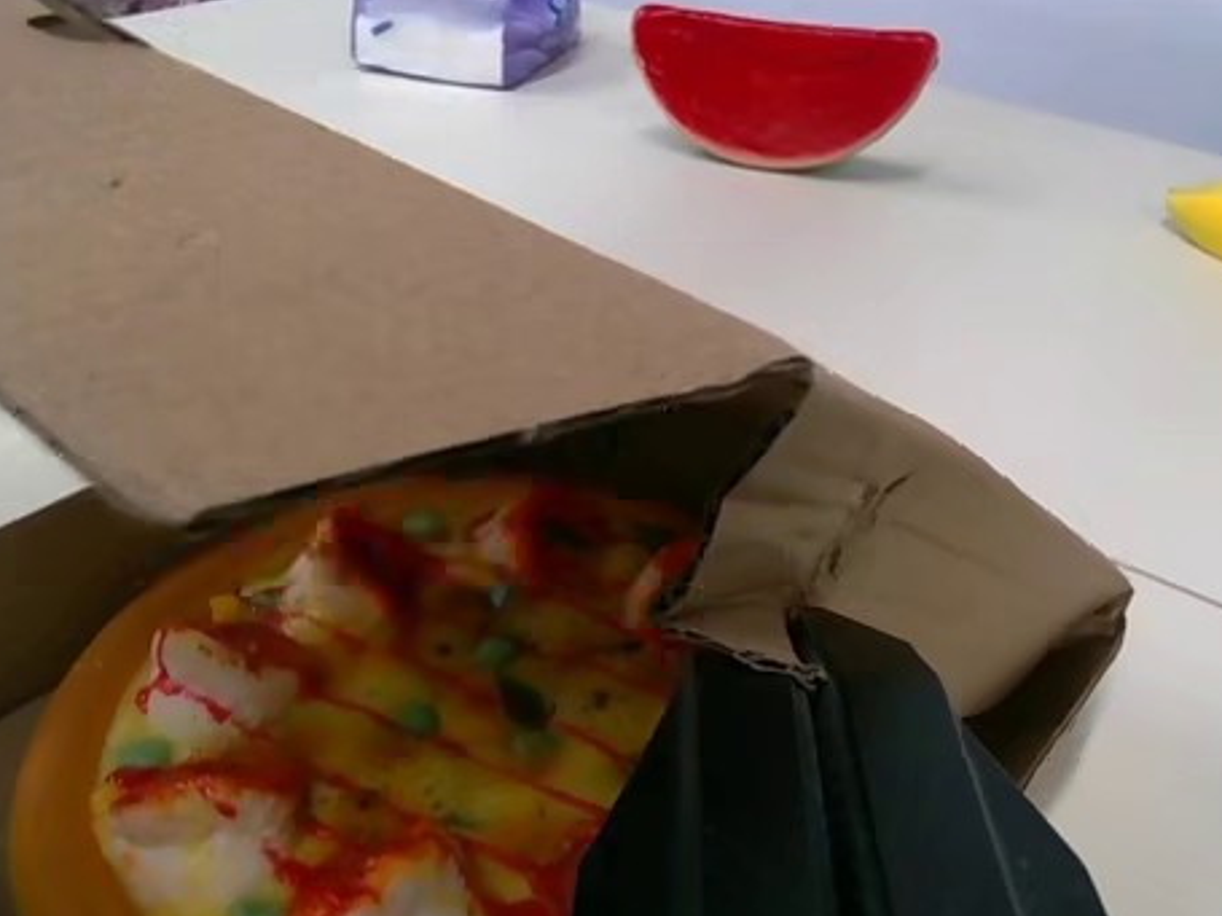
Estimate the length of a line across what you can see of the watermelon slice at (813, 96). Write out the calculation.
True size ≈ 12.2 cm
Edge pixels: (645, 80), (907, 106)
Size in pixels = √((907 − 645)² + (106 − 80)²) = 263 px
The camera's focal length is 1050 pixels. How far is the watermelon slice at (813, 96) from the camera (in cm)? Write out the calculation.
Distance from the camera = focal length × true size / size in pixels = 1050 × 12.2 / 263 = 48.7 cm
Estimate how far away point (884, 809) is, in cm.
6.6
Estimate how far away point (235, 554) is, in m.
0.239
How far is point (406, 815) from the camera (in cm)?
18.7
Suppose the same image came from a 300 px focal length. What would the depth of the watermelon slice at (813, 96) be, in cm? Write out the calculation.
Distance from the camera = focal length × true size / size in pixels = 300 × 12.2 / 263 = 13.9 cm
